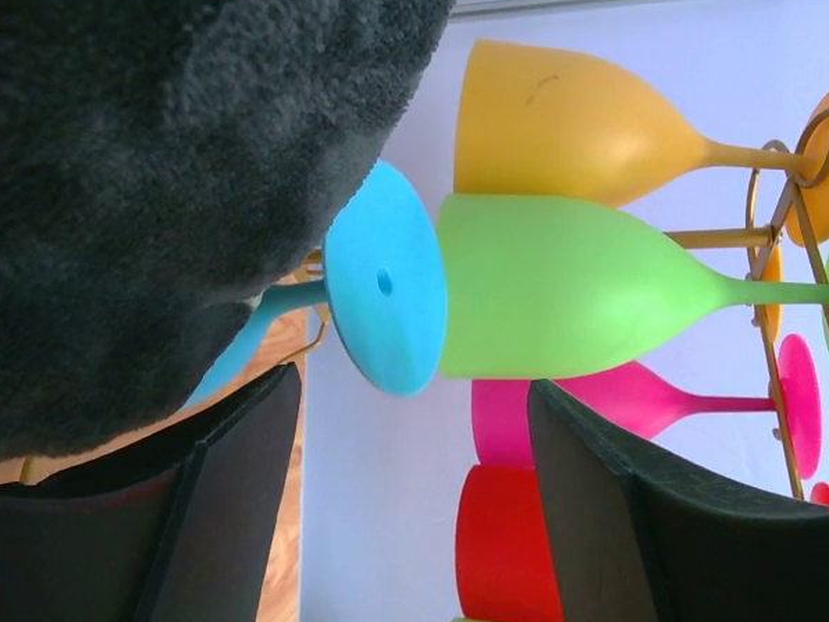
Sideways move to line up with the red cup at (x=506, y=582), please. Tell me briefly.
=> Best guess: 4.5 cm to the right.
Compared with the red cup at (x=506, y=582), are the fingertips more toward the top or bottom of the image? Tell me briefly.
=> The fingertips are nearer the top of the image than the red cup at (x=506, y=582).
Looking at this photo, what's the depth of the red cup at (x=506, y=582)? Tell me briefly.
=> 25.7 cm, roughly.
